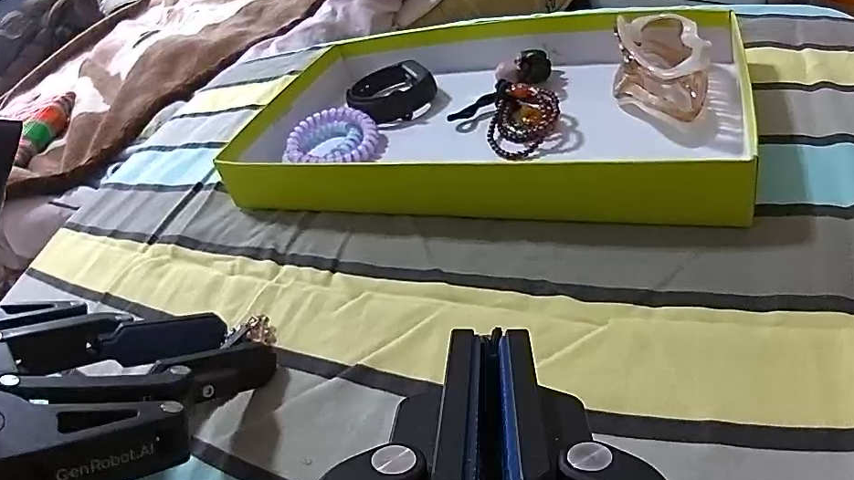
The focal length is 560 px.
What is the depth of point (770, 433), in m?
0.142
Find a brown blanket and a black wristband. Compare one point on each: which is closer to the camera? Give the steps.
Brown blanket: at (159, 48), depth: about 84.3 cm
Black wristband: at (387, 102), depth: about 32.8 cm
Compare the depths: 32.8 < 84.3
Closer: black wristband
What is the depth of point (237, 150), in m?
0.311
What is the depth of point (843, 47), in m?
0.291
